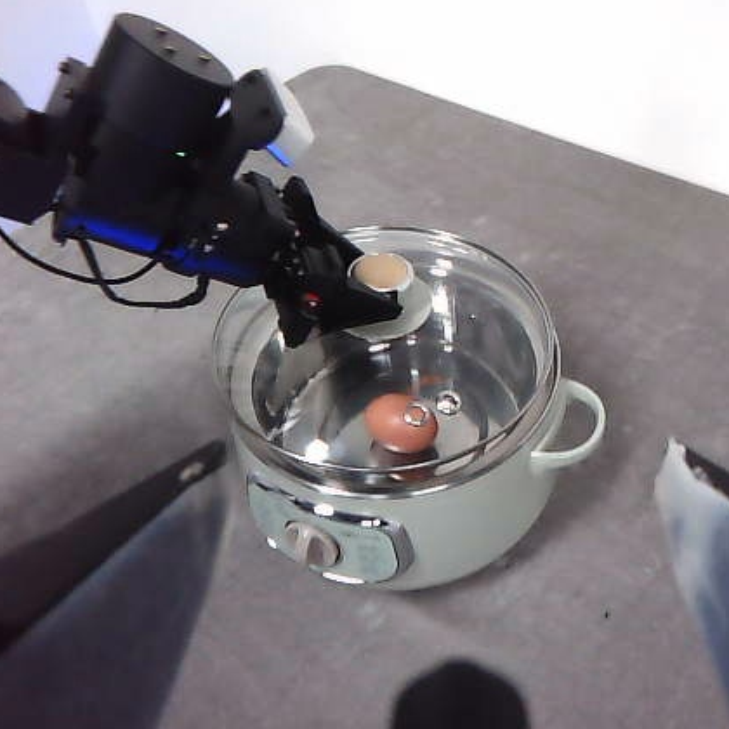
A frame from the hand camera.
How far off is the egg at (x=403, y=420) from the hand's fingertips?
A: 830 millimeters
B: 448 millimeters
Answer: B
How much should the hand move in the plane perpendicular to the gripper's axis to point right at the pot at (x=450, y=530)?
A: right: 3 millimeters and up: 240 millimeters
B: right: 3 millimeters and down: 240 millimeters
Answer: B
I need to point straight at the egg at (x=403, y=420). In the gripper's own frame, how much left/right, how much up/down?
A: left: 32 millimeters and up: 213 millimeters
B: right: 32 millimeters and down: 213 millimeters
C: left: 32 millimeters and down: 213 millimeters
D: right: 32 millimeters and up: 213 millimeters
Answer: C
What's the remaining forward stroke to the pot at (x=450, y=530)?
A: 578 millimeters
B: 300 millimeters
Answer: B
